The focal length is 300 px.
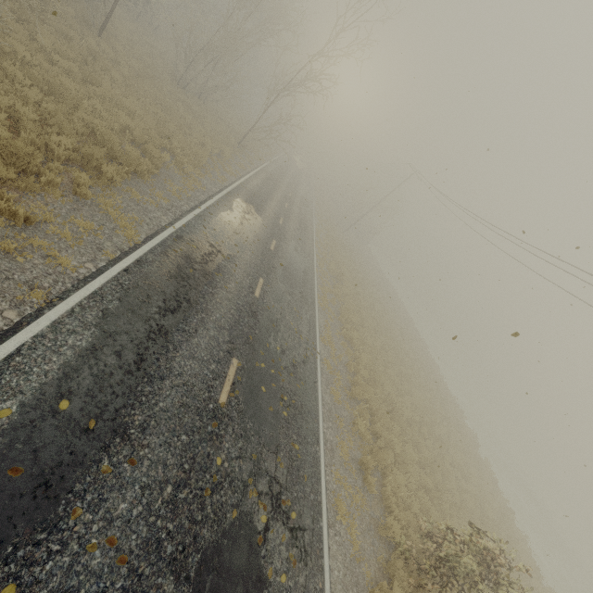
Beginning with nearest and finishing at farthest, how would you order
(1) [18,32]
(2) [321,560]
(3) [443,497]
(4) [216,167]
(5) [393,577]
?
(2) [321,560]
(5) [393,577]
(1) [18,32]
(3) [443,497]
(4) [216,167]

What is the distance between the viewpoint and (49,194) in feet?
23.0

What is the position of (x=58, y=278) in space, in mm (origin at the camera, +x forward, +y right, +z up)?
(5883, -4715, 358)

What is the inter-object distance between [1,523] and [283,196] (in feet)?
83.4

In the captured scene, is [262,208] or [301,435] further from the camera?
[262,208]

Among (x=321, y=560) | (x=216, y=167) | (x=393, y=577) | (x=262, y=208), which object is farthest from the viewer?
(x=262, y=208)

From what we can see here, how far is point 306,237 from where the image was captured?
23188 mm

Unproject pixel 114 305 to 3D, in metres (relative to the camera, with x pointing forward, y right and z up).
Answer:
(6.26, -3.85, -0.19)

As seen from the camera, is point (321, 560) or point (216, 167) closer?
point (321, 560)

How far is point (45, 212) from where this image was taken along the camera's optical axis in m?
6.43

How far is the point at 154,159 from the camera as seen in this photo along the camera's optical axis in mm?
11586

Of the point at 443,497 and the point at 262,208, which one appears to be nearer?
the point at 443,497

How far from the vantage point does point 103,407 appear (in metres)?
4.85

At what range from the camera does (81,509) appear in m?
3.87

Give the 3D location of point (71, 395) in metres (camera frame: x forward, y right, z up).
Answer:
(4.64, -3.51, -1.54)

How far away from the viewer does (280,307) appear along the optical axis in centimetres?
1203

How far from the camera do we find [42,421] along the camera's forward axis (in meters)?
4.17

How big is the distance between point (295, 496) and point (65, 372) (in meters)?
5.34

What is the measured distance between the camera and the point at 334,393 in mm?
11578

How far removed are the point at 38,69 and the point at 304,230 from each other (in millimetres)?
17305

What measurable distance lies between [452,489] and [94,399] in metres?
16.3

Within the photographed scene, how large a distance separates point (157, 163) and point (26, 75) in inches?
159
